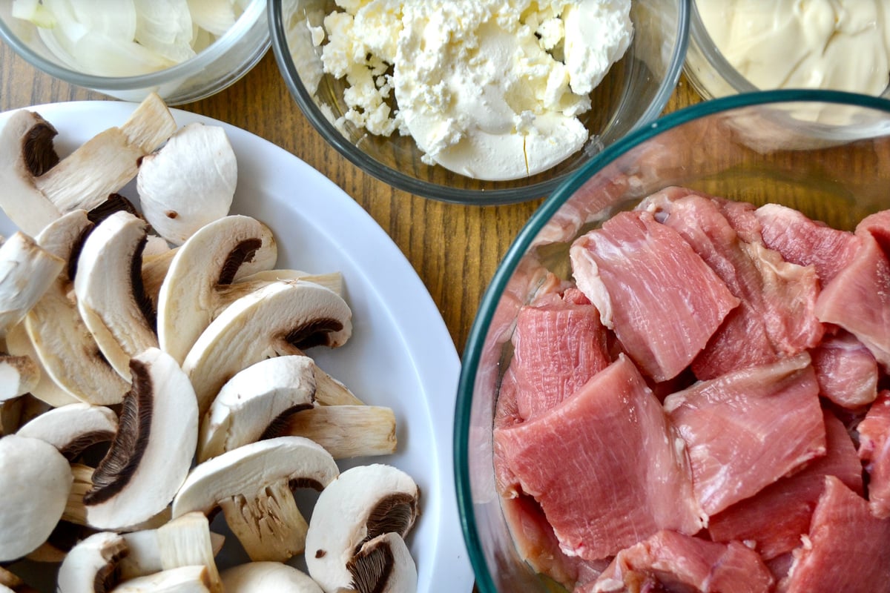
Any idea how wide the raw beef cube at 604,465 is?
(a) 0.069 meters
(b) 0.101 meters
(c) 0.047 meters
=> c
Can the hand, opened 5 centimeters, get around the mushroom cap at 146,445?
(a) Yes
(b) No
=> a
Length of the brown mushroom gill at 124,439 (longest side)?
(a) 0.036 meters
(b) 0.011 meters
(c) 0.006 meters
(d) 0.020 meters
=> a
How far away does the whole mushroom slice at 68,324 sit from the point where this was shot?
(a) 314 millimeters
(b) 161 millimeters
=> a
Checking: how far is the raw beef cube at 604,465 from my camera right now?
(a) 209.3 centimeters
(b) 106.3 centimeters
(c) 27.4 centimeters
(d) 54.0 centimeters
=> c
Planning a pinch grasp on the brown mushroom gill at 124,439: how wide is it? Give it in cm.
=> 0.8 centimeters.
